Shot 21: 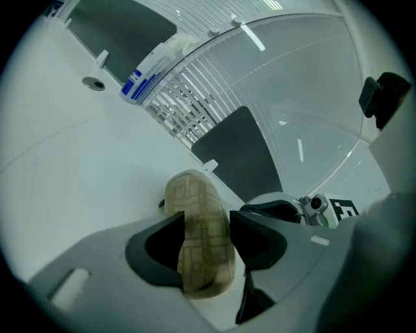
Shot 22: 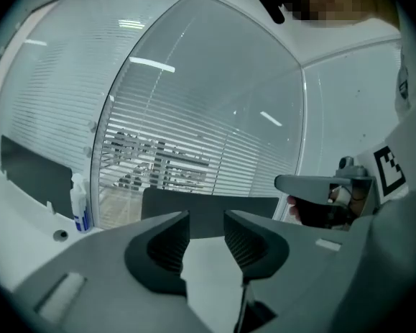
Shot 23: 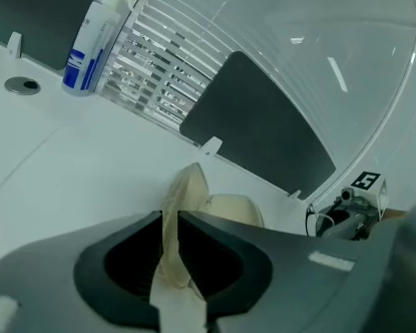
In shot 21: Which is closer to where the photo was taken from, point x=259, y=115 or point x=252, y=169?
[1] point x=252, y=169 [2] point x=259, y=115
[2]

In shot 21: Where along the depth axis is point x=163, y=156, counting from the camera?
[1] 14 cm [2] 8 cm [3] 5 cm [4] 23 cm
[4]

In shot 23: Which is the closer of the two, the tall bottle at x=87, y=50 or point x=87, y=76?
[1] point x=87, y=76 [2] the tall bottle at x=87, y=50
[2]

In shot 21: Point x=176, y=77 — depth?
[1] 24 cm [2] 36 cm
[1]

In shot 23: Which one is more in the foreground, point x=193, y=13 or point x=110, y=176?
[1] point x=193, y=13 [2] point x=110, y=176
[2]

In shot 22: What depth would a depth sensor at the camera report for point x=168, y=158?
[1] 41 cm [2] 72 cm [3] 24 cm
[1]

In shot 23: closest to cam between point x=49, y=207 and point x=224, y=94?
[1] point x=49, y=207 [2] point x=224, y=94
[1]

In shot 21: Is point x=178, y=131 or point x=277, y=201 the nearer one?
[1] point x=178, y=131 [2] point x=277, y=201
[2]

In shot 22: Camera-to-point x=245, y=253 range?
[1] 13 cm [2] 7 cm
[2]

